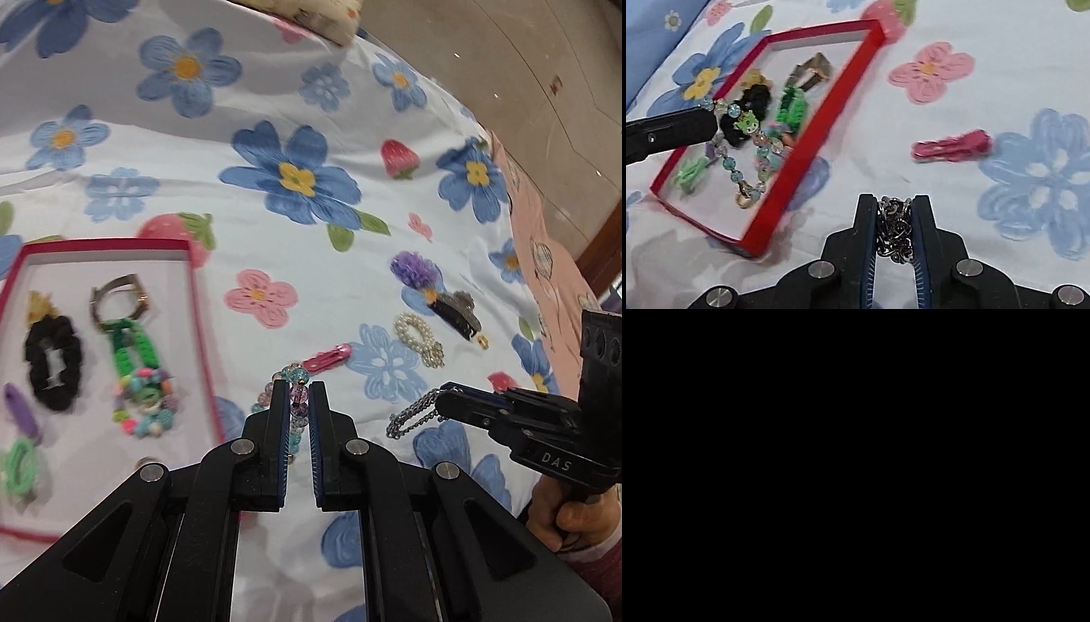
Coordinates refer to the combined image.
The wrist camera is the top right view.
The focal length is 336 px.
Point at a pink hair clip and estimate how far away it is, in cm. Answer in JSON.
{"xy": [955, 147], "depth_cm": 24.0}
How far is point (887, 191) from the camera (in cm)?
24.3
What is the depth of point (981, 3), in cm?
34.8
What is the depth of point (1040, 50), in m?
0.275
